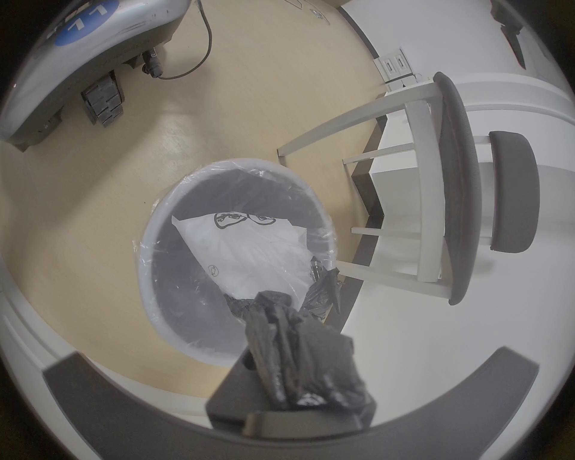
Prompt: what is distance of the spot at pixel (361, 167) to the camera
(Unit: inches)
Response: The depth is 27.6 inches.

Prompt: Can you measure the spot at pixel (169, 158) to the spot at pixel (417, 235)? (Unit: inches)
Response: Around 31.4 inches, point to point.

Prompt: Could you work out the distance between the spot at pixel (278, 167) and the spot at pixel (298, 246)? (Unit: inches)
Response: Roughly 3.7 inches.

